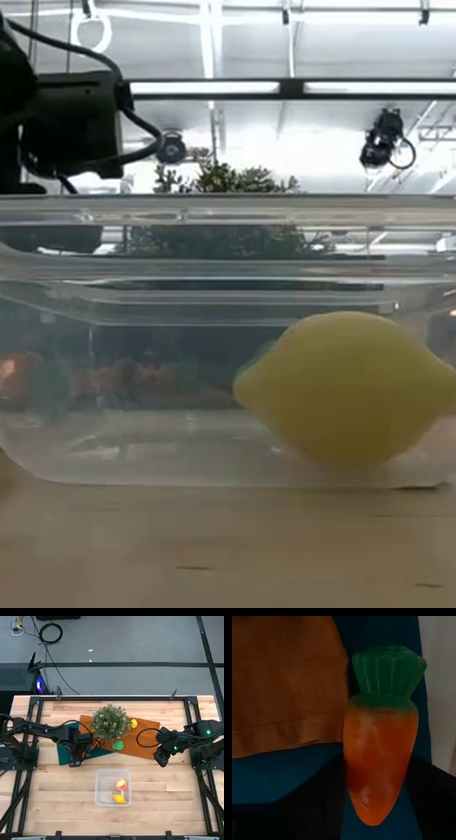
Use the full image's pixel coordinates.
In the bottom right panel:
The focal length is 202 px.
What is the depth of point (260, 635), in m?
0.102
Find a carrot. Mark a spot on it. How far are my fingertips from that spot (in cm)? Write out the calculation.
Where the fingertips would meet: pixel (376, 765), depth ≈ 11.0 cm
Carrot: pixel (379, 740), depth ≈ 8.5 cm
Forward = object depth − fingertip depth = 8.5 − 11.0 = -2.5 cm
Right of the fingertips ≈ -0.1 cm
Down from the fingertips ≈ -1.5 cm
Distance = √(forward² + right² + down²) = √((-2.5)² + (-0.1)² + (-1.5)²) = 2.9 cm
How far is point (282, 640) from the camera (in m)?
0.103
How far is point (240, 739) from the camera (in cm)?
11.1
